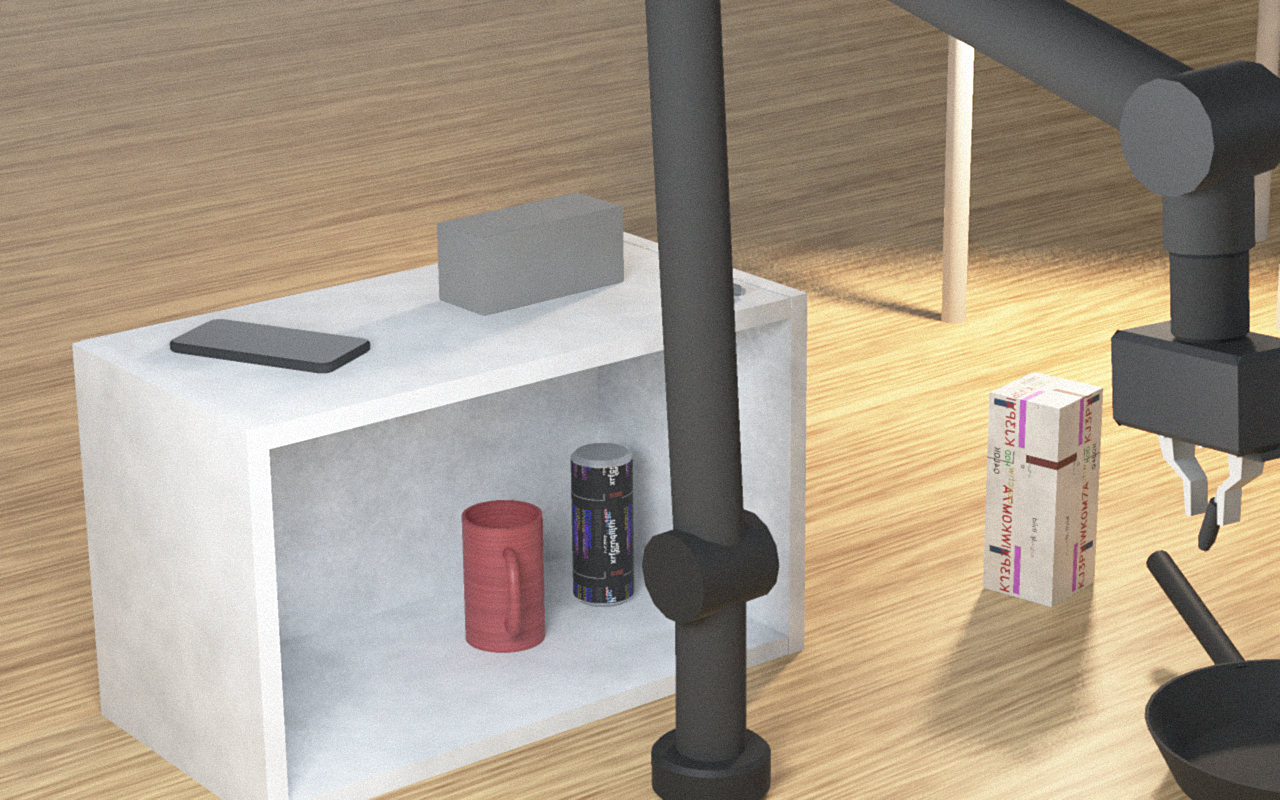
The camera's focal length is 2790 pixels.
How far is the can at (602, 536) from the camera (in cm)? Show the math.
Physical size ≈ 14.1 cm
Edges: (601, 443), (604, 606)
Size in the image = sqrt((604 - 601)^2 + (606 - 443)^2) = 163 px
Depth = focal length * physical size / size in the image = 2790 * 14.1 / 163 = 241.3 cm
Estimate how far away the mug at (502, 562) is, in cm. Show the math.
Physical size ≈ 12.8 cm
Edges: (501, 500), (505, 652)
Size in the image = sqrt((505 - 501)^2 + (652 - 500)^2) = 152 px
Depth = focal length * physical size / size in the image = 2790 * 12.8 / 152 = 234.9 cm
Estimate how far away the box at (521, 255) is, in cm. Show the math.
Physical size ≈ 15.7 cm
Edges: (438, 274), (622, 234)
Size in the image = sqrt((622 - 438)^2 + (274 - 234)^2) = 188 px
Depth = focal length * physical size / size in the image = 2790 * 15.7 / 188 = 233.0 cm
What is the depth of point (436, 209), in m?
3.72
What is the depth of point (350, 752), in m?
2.14
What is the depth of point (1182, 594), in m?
2.30
